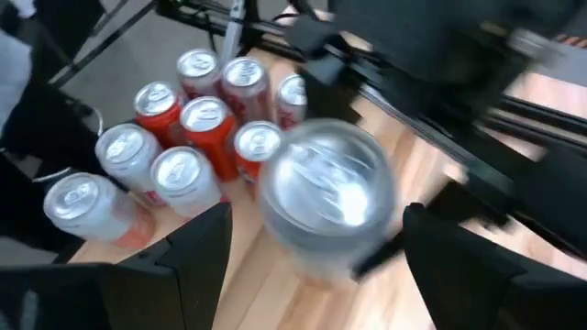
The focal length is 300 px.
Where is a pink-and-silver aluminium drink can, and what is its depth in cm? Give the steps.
Pixel: (245, 77)
Edges: (224, 94), (269, 87)
Size in the image = √((269 − 224)² + (94 − 87)²) = 46 px
Actual size ≈ 6.1 cm
Distance from the camera = focal length × actual size / size in the image = 300 × 6.1 / 46 = 39.8 cm
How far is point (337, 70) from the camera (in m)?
0.171
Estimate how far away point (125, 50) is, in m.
1.874
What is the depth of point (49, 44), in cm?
164.4
